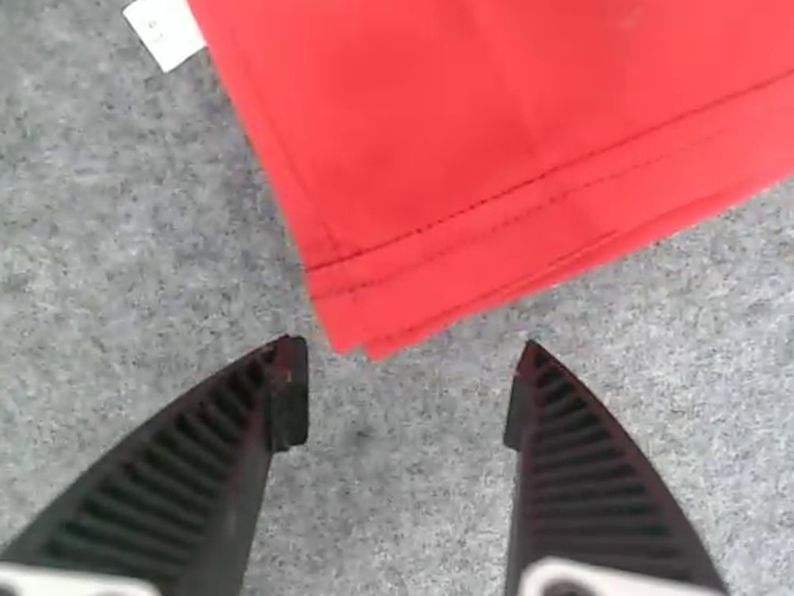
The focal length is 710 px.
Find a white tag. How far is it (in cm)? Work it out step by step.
Pixel: (165, 24)
Opposite edges: (143, 42), (189, 11)
Size in pixels = √((189 − 143)² + (42 − 11)²) = 55 px
Physical size ≈ 1.1 cm
Depth = focal length × physical size ÷ size in pixels = 710 × 1.1 ÷ 55 = 14.2 cm
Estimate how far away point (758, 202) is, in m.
0.180
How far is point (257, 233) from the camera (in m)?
0.173
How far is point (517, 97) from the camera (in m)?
0.144
